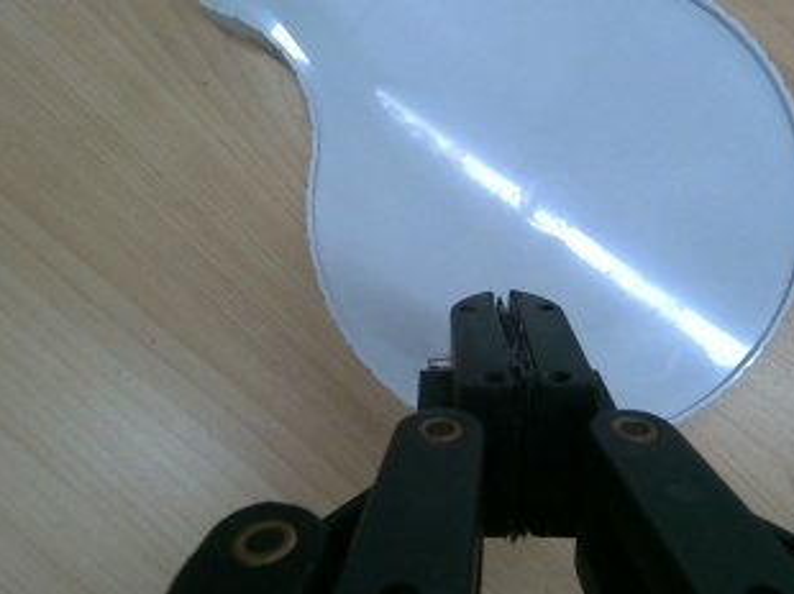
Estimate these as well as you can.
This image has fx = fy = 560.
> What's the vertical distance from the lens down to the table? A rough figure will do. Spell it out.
Two hundred three millimetres
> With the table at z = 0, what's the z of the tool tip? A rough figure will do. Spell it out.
Ninety millimetres
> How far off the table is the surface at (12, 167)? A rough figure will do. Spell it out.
Zero millimetres
